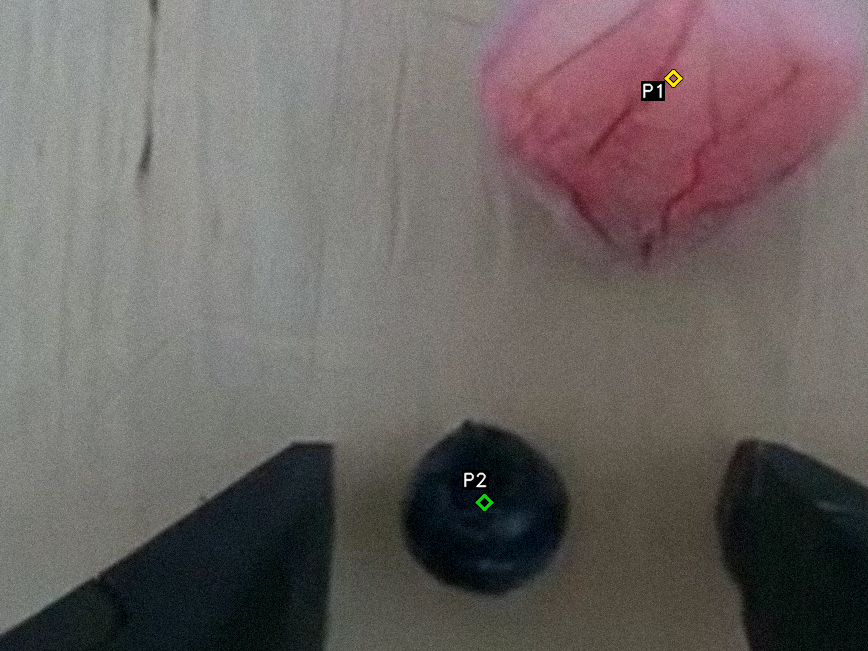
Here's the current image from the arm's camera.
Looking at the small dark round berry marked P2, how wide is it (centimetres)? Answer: 1.5
